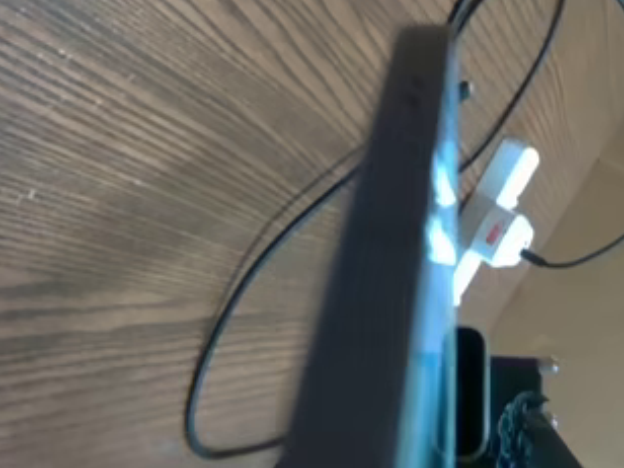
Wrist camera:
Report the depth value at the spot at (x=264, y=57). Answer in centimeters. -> I'd say 28.4 cm.
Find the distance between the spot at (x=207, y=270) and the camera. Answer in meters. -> Looks like 0.338 m.
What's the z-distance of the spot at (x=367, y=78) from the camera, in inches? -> It's 13.9 in away.
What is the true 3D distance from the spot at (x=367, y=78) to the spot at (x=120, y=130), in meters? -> Close to 0.151 m.
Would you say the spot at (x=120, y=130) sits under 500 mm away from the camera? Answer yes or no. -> Yes
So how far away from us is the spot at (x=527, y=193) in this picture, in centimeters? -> The depth is 72.9 cm.
